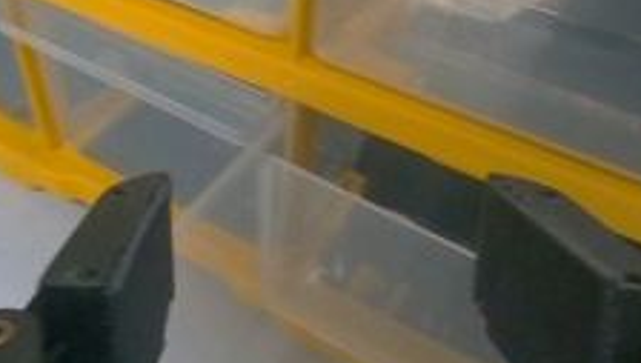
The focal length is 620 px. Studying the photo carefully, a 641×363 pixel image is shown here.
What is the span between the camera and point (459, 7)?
14.1 centimetres

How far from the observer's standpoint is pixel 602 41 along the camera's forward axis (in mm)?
130

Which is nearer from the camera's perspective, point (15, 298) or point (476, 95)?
point (476, 95)

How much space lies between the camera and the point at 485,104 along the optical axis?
0.151m

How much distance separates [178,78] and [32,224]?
12.9 centimetres

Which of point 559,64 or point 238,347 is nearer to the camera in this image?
point 559,64

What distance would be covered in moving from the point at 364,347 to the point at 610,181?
0.100 metres

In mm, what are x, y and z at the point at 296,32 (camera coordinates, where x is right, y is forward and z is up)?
(-7, 162, 38)

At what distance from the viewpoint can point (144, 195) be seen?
0.296 ft

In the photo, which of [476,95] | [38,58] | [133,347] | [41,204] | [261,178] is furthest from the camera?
[41,204]

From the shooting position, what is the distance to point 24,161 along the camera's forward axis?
10.60 inches

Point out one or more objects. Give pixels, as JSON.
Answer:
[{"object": "pulled-out clear drawer", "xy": [339, 264]}]

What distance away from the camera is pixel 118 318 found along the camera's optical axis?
70 millimetres

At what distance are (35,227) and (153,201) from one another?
0.695 ft

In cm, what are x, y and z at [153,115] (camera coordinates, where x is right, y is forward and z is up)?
(-6.2, 22.5, 2.4)

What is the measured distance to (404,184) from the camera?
18.1 cm

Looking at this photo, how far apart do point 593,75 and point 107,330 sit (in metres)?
0.111

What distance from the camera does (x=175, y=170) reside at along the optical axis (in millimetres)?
242
